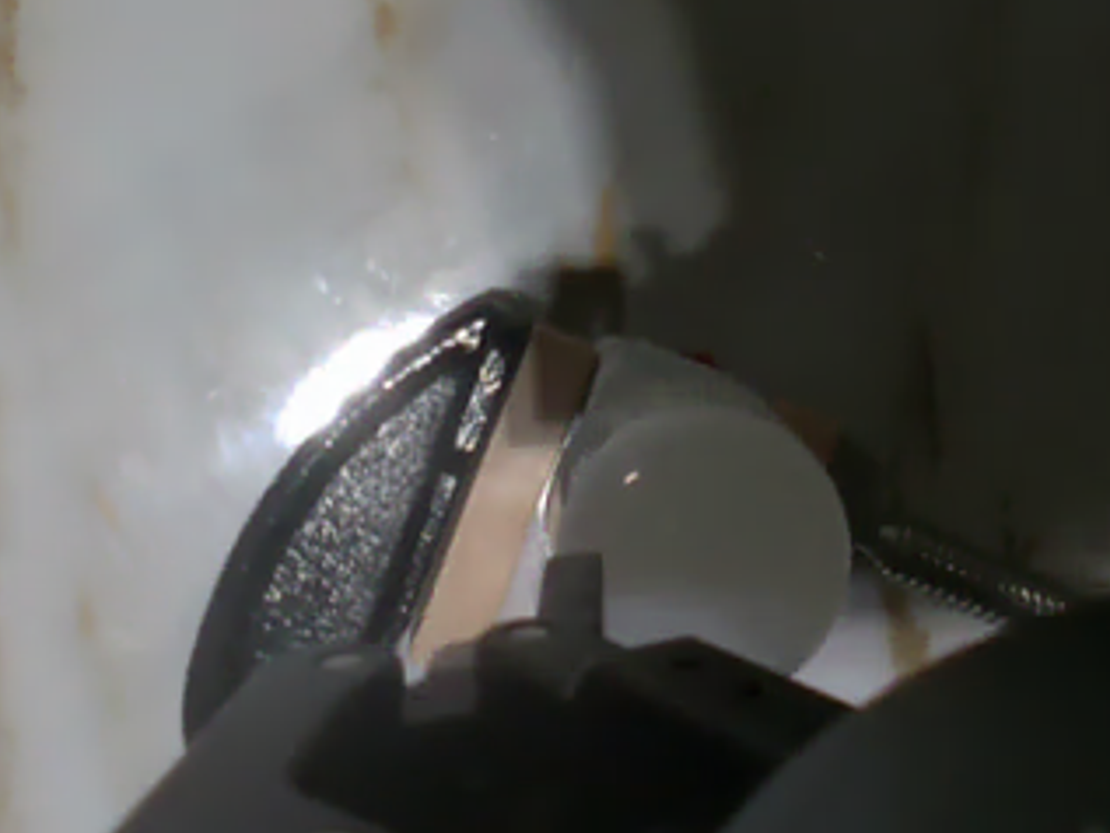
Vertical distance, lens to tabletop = 36 cm
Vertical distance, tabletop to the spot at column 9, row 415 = 0 cm
